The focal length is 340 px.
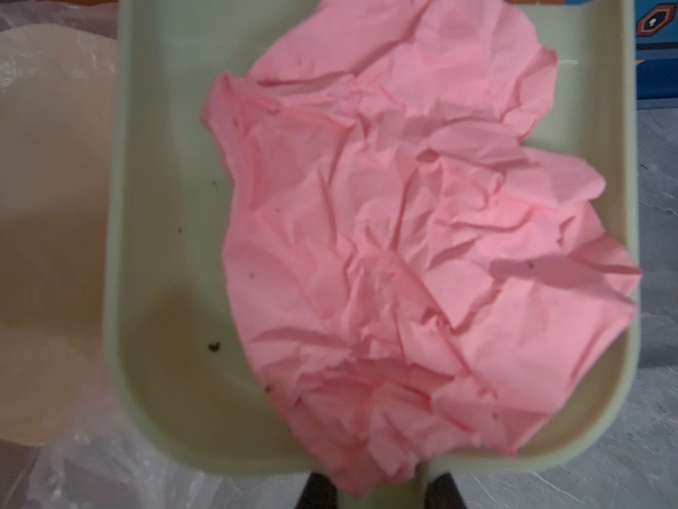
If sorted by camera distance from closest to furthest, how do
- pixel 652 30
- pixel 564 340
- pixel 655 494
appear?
pixel 564 340, pixel 655 494, pixel 652 30

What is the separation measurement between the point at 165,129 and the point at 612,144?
0.122 metres

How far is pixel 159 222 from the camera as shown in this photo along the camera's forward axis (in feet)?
0.316

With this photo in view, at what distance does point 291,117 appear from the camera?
8.1 centimetres

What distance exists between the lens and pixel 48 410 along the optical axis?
0.162 metres

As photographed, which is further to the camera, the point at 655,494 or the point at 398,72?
the point at 655,494

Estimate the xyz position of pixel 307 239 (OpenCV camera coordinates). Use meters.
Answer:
(-0.006, -0.003, 0.074)

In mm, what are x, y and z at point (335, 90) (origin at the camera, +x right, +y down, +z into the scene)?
(0, -35, 79)

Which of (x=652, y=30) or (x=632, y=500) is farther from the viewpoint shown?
(x=652, y=30)

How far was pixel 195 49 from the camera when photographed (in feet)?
0.340

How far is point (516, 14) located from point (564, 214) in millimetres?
52

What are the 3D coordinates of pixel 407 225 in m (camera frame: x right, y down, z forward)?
(0.015, -0.006, 0.071)

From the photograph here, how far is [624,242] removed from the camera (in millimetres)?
76

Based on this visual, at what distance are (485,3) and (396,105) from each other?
1.40 inches

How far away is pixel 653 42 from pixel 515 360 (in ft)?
1.996

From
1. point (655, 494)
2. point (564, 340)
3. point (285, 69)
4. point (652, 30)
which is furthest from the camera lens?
point (652, 30)

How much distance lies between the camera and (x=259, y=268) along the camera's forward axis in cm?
7.3

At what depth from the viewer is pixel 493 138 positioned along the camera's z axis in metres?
0.078

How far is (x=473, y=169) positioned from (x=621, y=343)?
0.055 meters

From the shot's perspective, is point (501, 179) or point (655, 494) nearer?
point (501, 179)

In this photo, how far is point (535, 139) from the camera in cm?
9.1

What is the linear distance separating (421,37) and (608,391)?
0.092m

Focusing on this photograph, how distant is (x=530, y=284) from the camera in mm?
65
